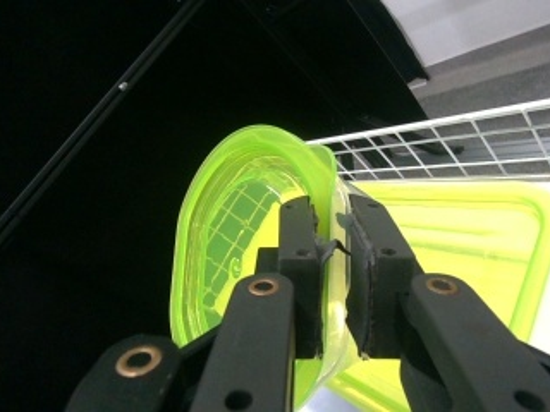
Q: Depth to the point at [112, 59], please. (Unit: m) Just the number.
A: 1.079
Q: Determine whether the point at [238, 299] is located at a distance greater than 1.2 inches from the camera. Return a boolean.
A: True
